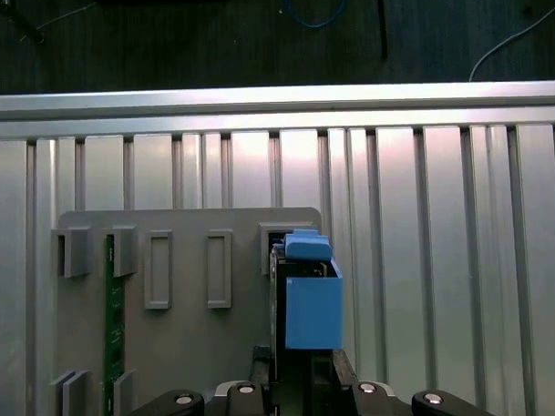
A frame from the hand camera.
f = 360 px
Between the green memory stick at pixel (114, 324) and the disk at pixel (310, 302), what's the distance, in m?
0.19
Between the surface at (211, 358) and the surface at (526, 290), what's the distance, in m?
0.26
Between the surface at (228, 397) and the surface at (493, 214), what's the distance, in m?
0.28
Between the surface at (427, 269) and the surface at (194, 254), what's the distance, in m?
0.19
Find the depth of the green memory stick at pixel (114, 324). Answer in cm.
26
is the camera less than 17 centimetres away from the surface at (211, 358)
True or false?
False.
